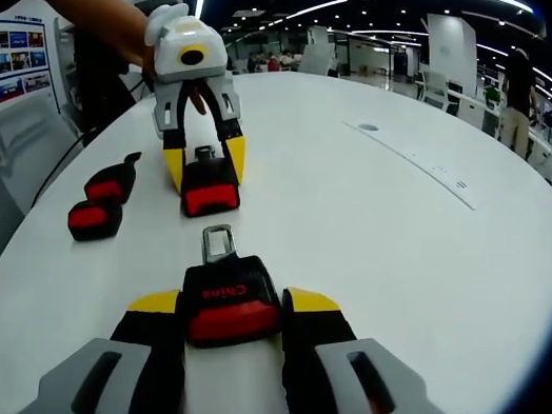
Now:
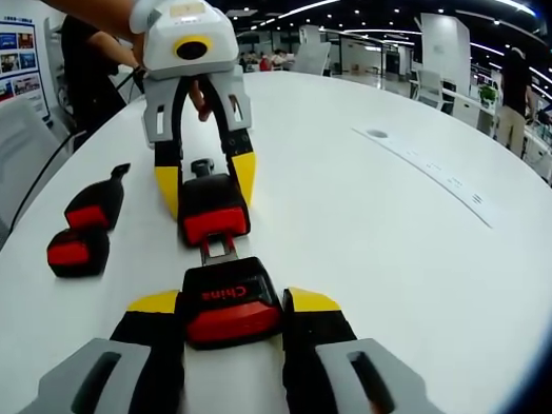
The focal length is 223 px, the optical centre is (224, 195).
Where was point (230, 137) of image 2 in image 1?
[223, 125]
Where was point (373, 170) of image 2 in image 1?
[359, 157]
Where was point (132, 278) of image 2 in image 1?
[140, 238]
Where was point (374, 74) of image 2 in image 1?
[382, 75]
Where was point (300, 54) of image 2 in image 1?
[307, 54]
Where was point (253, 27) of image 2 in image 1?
[261, 28]
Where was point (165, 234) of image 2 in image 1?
[170, 207]
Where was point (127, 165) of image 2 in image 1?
[139, 154]
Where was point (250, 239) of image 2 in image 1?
[241, 208]
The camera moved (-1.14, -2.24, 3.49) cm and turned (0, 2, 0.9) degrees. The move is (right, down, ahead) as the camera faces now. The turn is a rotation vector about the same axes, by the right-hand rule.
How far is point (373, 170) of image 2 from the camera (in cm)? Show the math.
In image 1: (359, 157)
Lens distortion: too large to triangulate
Depth by eye ≈ 22.9 cm
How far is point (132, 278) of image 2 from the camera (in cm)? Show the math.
In image 1: (140, 238)
Lens distortion: too large to triangulate
Depth by eye ≈ 14.6 cm
